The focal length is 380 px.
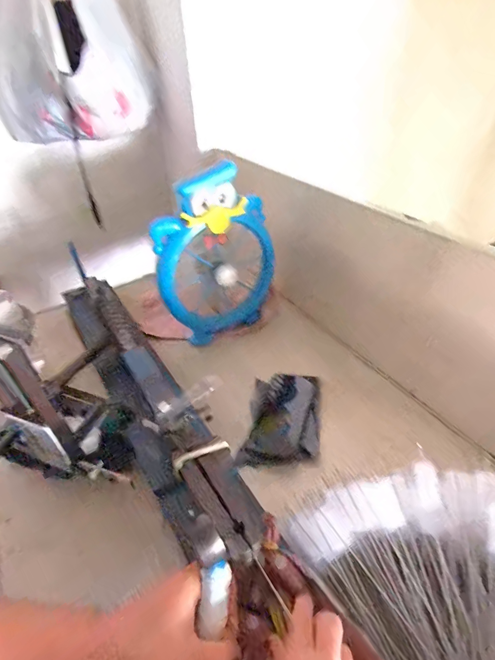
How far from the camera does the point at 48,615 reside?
0.989 ft

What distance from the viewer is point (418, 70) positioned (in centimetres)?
145.7

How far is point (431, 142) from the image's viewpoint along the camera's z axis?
1703 mm

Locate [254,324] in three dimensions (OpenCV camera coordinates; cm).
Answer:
(1.5, -1.2, 76.1)

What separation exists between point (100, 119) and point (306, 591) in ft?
3.25

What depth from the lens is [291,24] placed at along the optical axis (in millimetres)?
1031

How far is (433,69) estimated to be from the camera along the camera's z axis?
1491 mm

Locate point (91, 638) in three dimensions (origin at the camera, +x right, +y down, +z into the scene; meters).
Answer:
(-0.121, 0.239, 0.294)

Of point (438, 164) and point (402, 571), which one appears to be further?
point (438, 164)

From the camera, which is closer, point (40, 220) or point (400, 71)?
point (40, 220)

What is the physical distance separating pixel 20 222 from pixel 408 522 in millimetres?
1169

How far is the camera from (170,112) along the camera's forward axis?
1123 millimetres

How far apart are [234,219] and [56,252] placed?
32.03 inches

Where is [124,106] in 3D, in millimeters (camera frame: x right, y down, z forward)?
(-283, -516, 876)

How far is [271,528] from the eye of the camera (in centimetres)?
38.8

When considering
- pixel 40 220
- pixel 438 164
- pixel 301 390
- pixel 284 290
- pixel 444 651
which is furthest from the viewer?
pixel 438 164

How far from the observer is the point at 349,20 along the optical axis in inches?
45.98

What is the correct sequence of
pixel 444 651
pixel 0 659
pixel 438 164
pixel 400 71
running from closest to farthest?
pixel 0 659 < pixel 444 651 < pixel 400 71 < pixel 438 164

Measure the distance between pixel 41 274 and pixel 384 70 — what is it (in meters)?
1.41

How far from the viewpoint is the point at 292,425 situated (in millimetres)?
583

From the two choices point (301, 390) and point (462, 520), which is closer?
point (462, 520)

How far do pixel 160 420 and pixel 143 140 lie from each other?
0.93m

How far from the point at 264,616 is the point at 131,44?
1.03m
